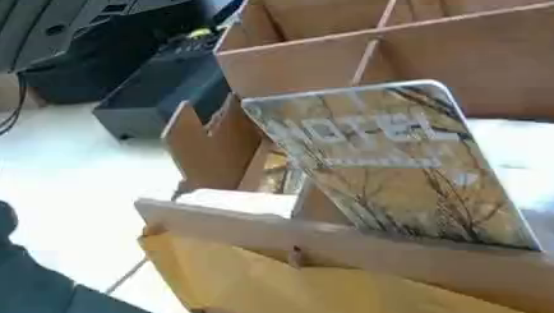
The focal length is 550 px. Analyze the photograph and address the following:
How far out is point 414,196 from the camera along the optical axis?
0.127m

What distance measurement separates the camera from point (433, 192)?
121 millimetres

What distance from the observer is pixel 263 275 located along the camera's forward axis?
0.682ft

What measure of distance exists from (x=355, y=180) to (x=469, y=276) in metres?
0.038

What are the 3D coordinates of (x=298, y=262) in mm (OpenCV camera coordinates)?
(8, 34, 181)

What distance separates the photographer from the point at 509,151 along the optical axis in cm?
16.3

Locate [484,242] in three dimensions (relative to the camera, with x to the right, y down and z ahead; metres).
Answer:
(0.050, 0.021, 0.128)

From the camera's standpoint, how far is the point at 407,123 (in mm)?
105

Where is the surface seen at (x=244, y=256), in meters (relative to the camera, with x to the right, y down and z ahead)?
(-0.011, 0.036, 0.209)

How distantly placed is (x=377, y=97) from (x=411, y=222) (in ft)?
0.158

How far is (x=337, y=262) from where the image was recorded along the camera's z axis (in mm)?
171

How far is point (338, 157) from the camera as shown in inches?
5.09

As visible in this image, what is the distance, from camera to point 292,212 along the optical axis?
182 mm

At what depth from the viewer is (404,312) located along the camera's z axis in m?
0.162
